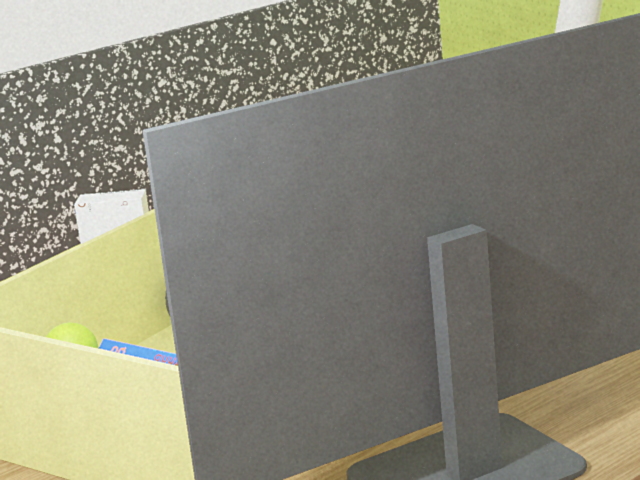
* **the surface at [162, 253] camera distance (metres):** 1.33
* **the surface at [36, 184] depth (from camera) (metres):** 2.37
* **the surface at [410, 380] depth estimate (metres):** 1.50
